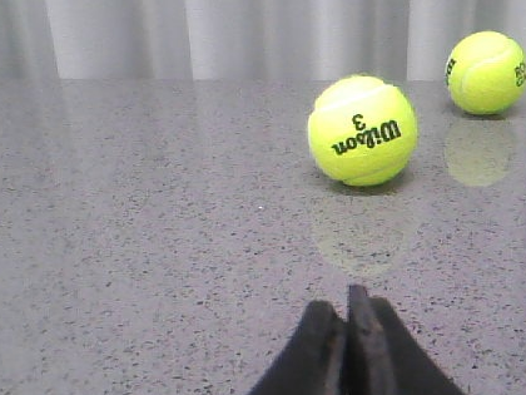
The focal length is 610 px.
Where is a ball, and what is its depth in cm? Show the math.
Pixel: (361, 124)
Endpoints: (362, 75), (362, 186)
Apparent span = 186 - 75 = 111 px
Actual span ≈ 6.7 cm
Distance from the camera = focal length · actual span / apparent span = 610 · 6.7 / 111 = 36.8 cm
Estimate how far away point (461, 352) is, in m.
0.240
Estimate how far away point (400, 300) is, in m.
0.273
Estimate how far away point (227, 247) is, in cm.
32.1
